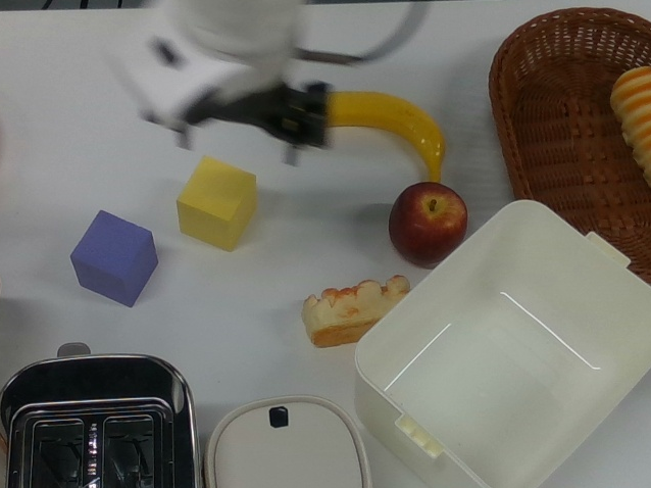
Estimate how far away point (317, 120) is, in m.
0.709
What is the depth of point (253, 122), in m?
0.709
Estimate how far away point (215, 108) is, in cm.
66.6
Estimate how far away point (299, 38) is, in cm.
59.8
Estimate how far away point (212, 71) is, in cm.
58.3
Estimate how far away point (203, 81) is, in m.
0.584
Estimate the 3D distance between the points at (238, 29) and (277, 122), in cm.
18.2
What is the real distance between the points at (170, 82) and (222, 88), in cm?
3.5
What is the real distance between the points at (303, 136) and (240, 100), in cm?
11.2
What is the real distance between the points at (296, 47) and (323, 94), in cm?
9.9
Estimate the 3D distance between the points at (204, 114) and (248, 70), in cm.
13.1
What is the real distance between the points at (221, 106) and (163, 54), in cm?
7.9
